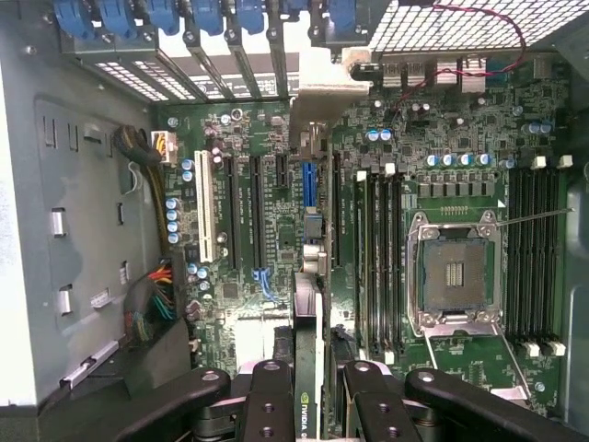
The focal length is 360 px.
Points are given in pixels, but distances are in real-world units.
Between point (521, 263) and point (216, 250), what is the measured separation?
0.808 feet

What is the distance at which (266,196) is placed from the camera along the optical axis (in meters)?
0.289

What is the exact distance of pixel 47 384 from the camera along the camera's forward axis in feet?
0.528

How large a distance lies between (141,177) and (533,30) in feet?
0.868

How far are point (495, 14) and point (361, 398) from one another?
7.16 inches

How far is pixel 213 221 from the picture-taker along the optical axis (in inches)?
11.39

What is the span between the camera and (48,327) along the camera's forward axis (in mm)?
163

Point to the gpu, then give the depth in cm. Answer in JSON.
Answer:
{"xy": [307, 321], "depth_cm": 13.1}

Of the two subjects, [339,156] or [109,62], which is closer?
[109,62]

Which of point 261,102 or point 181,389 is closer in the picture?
point 181,389

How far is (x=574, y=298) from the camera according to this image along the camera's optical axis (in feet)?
0.935

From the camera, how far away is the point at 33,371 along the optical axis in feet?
0.502

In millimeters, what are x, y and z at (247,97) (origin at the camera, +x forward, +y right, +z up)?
(274, -35, 97)

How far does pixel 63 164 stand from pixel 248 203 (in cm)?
13.6

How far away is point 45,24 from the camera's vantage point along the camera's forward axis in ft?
0.545

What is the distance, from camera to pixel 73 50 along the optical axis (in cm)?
17.6

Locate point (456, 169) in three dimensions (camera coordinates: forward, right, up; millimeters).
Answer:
(286, 129, 44)

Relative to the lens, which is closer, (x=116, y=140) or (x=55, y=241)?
(x=55, y=241)
